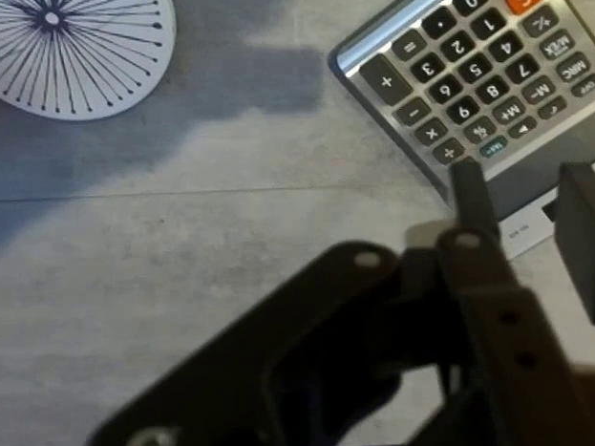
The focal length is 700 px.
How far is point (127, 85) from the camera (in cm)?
32.7
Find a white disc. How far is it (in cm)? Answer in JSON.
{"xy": [50, 10], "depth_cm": 30.6}
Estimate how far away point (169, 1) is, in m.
0.308
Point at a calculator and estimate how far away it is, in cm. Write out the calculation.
Pixel: (478, 72)
Edge pixels: (415, 164), (593, 37)
Apparent size = sqrt((593 - 415)**2 + (164 - 37)**2) = 219 px
Real size ~ 10.4 cm
Depth = focal length * real size / apparent size = 700 * 10.4 / 219 = 33.2 cm
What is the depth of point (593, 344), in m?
0.452
